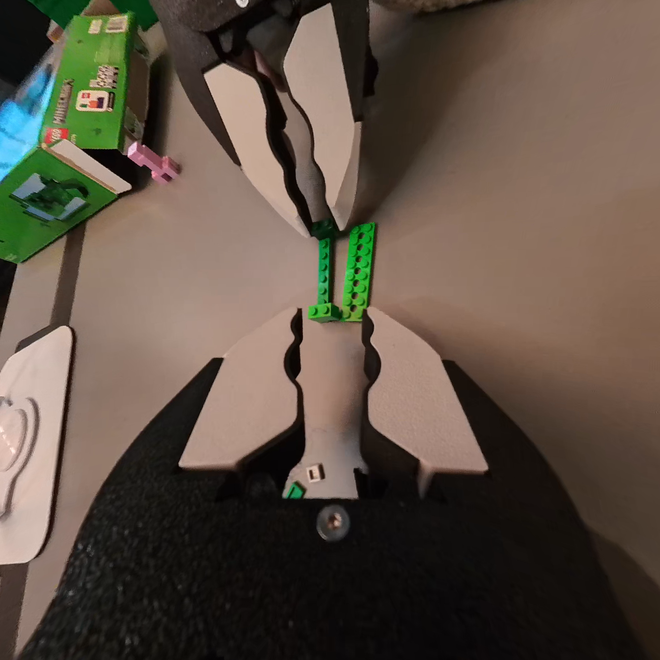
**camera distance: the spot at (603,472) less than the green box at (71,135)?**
yes

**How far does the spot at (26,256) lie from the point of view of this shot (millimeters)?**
424

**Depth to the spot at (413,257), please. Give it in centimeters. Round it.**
16

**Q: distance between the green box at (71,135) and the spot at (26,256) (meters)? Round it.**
0.26

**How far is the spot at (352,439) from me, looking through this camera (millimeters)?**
151

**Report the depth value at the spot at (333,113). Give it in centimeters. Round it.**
13

